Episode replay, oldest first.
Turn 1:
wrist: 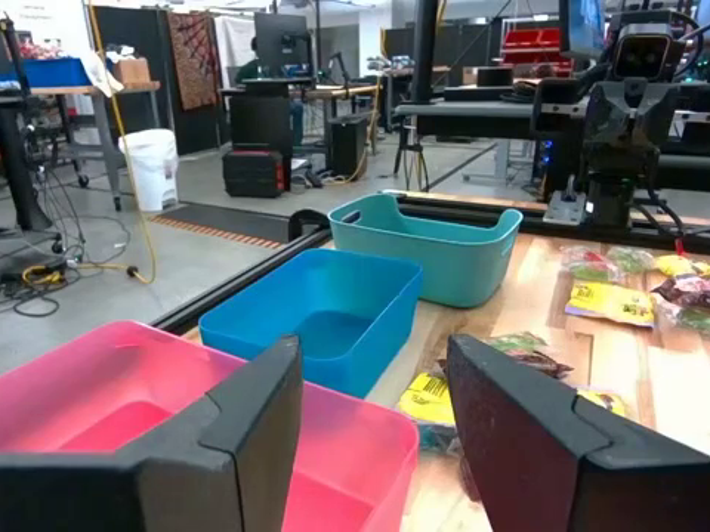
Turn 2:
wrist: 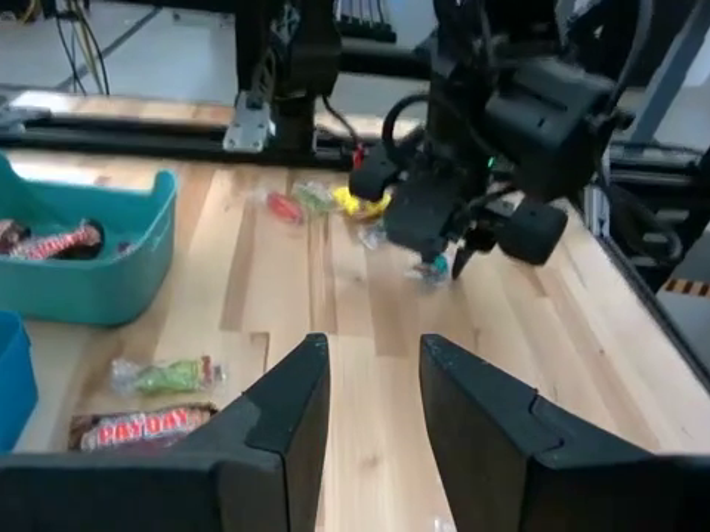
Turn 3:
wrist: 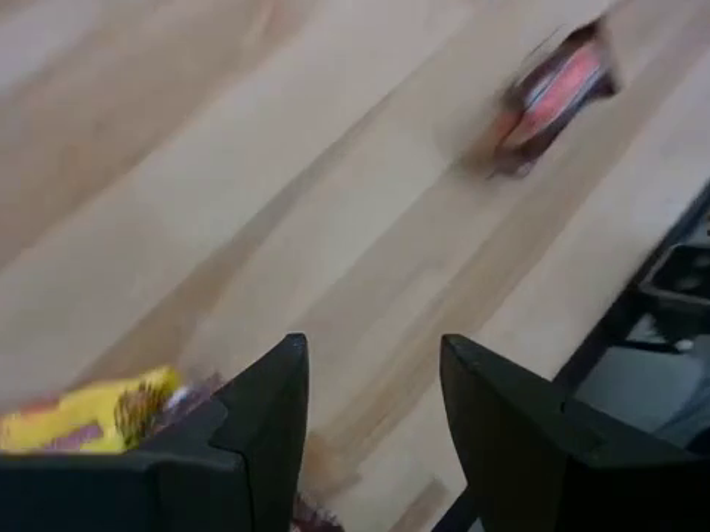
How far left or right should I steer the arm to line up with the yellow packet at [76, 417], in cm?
10.4 cm left
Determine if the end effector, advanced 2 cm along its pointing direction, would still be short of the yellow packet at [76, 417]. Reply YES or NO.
YES
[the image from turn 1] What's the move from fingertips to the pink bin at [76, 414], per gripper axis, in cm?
19.9 cm left / 16.3 cm down / 19.4 cm forward
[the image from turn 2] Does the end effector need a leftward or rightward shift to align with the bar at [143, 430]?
Left
